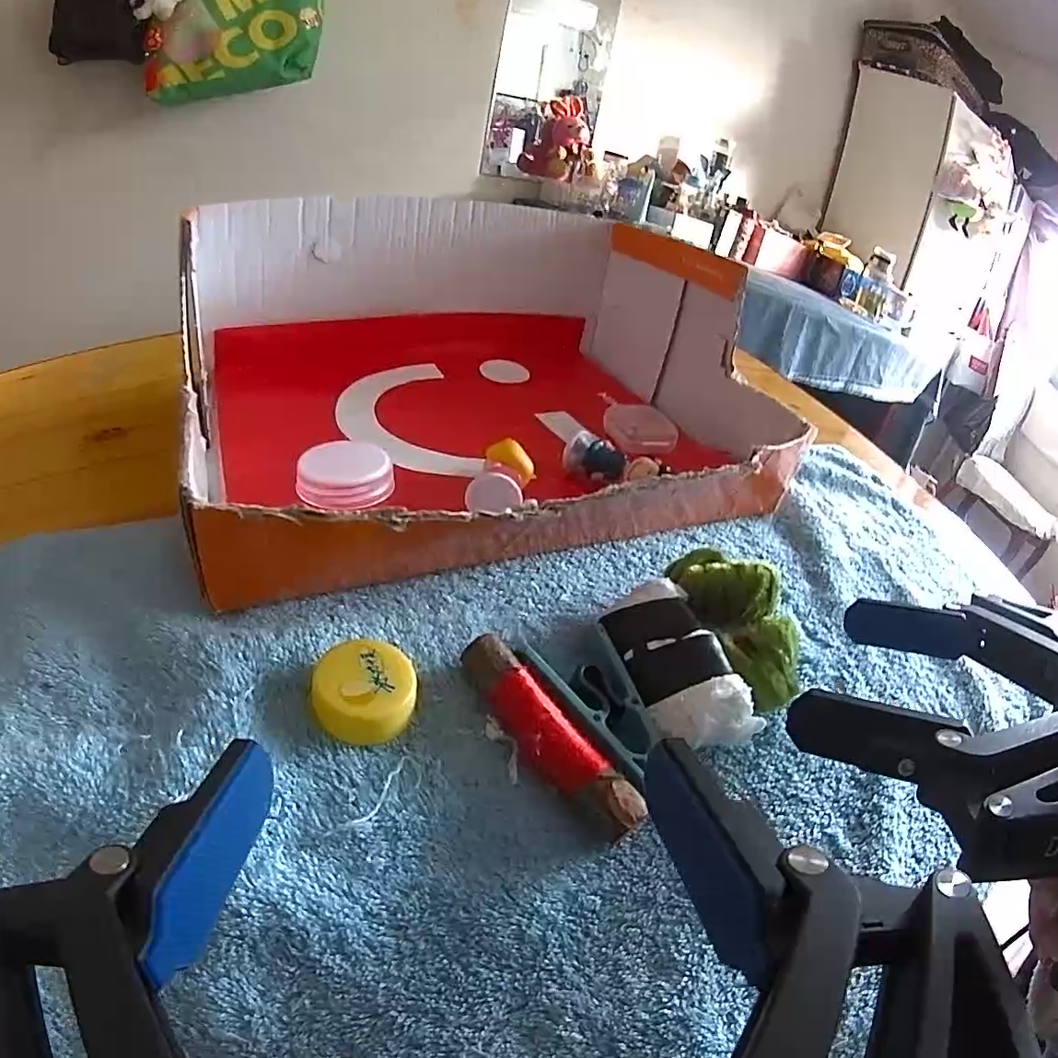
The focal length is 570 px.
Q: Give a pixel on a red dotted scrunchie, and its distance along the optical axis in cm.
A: I can't answer that: there isn't a red dotted scrunchie in the photo.
Q: At which pixel can you see a yellow cap, and how far away, in cm?
A: (365, 691), 14.8 cm
